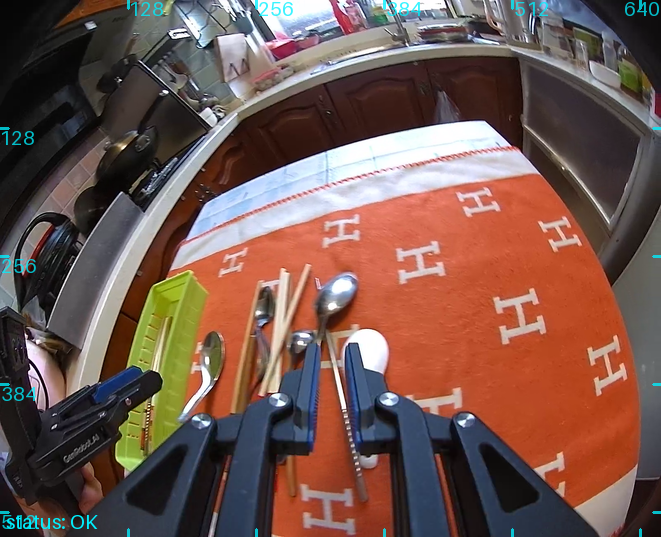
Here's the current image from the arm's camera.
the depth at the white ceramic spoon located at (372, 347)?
0.204 metres
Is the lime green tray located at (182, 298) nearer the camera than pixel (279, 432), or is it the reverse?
pixel (279, 432)
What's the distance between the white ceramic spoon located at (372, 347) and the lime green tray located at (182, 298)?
0.253 metres
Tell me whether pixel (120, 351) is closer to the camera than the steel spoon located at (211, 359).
no
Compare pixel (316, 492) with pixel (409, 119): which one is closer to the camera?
pixel (316, 492)
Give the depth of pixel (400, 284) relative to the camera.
0.240 metres
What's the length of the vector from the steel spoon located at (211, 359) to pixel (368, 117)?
0.912 metres
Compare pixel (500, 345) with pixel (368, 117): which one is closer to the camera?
pixel (500, 345)
